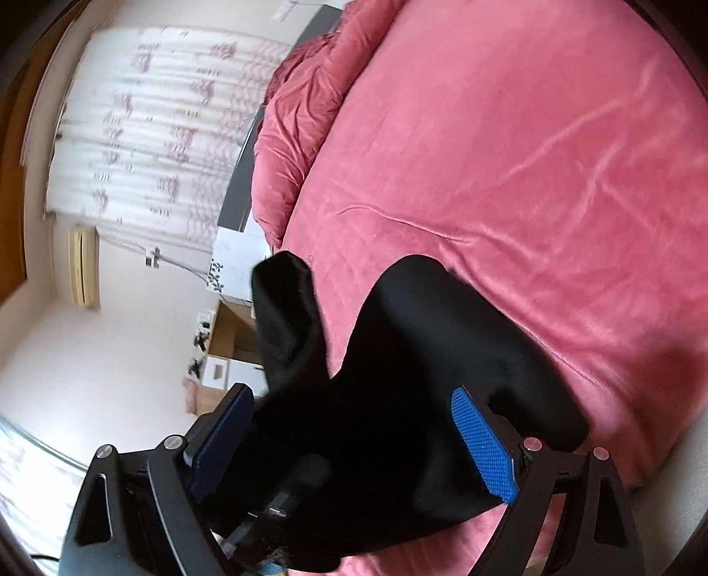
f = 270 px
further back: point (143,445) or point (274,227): point (143,445)
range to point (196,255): 2.01 metres
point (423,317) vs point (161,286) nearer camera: point (423,317)
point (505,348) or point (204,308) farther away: point (204,308)
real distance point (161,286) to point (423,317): 2.53 metres
